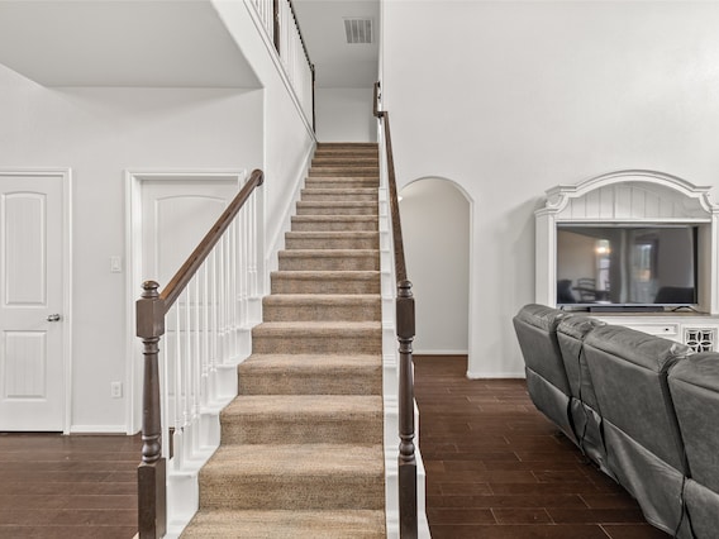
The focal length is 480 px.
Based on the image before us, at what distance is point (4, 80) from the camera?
3577 mm

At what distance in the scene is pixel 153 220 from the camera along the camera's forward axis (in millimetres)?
3757

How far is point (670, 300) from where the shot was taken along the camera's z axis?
5.17m

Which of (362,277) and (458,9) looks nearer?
(362,277)

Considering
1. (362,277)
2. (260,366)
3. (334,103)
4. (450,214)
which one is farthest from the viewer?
(334,103)

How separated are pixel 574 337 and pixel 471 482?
1038 millimetres

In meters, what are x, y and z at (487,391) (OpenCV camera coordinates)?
(1.29, 1.22, 4.74)

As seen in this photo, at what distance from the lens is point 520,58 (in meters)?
5.41

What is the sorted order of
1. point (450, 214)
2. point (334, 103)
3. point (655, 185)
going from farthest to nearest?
point (334, 103) → point (450, 214) → point (655, 185)

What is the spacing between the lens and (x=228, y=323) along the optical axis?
116 inches

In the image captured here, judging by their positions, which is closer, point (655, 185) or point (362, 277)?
point (362, 277)

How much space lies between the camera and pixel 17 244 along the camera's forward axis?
12.0ft

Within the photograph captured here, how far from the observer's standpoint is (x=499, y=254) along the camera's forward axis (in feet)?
17.7

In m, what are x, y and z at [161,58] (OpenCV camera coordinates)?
(-1.26, -1.34, 3.08)

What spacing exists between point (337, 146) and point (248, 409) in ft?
16.9

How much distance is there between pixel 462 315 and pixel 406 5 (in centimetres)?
395

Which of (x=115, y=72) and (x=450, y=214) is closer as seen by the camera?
(x=115, y=72)

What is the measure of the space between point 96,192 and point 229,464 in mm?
2423

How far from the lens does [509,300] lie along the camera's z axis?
5386mm

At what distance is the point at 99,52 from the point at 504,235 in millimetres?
4164

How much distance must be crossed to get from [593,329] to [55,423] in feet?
12.6

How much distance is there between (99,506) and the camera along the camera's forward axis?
257cm

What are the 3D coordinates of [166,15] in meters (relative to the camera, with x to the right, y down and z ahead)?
(-1.01, -1.34, 2.54)
